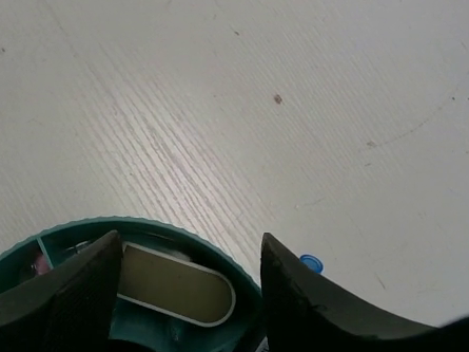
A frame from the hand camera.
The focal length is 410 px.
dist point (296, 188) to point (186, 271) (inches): 5.2
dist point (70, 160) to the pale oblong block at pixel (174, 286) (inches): 5.2
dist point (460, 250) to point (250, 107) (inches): 7.1
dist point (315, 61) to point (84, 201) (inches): 7.4
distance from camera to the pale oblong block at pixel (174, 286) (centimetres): 17.2
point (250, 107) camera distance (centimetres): 29.1
